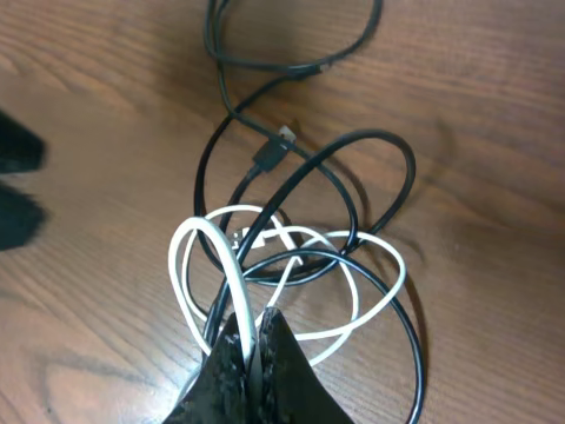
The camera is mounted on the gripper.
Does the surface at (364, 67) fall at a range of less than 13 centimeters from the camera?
no
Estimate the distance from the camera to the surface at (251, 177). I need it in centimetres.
27.4 centimeters
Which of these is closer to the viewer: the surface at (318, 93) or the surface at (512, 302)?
the surface at (512, 302)
